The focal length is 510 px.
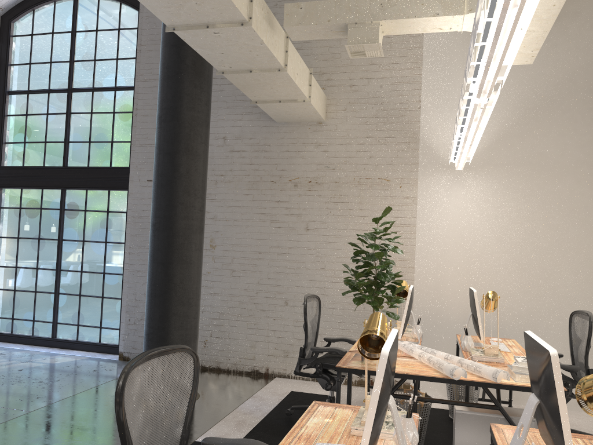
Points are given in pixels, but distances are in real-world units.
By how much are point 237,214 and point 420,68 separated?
2.69m

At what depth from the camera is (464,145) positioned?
13.6ft

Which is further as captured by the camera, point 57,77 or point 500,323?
point 57,77

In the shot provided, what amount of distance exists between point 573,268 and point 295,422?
3.23 meters

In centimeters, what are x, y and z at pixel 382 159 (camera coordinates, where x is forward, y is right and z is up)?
(581, 97, 80)

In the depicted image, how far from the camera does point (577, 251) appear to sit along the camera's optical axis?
5.26 metres

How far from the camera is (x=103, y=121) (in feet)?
23.4

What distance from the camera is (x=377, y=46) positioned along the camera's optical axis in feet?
11.8

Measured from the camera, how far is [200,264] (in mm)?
5042

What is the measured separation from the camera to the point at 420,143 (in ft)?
18.7

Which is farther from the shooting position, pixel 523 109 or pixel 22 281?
pixel 22 281

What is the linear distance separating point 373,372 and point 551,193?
128 inches

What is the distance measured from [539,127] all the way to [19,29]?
721 centimetres

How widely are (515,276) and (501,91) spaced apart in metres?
1.98

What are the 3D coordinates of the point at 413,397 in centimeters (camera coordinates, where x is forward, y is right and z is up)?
(347, 79, -113)

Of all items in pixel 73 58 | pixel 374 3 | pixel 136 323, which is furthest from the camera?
pixel 73 58

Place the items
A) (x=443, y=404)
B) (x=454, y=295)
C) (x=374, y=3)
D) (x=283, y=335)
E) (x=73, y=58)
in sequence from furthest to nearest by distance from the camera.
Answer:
(x=73, y=58), (x=283, y=335), (x=454, y=295), (x=443, y=404), (x=374, y=3)

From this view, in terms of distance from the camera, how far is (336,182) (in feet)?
19.4

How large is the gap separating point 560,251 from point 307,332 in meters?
2.88

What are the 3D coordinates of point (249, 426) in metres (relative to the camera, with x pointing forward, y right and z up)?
(4.30, -0.39, -1.64)

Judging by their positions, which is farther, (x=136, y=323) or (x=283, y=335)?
(x=136, y=323)

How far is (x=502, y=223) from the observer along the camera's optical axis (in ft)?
17.9

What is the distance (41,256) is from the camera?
727cm
